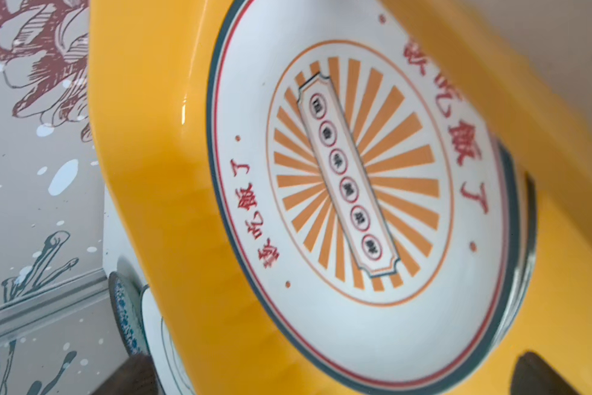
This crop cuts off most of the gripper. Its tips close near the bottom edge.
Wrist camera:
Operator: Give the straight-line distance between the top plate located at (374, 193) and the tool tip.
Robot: 3.4 inches.
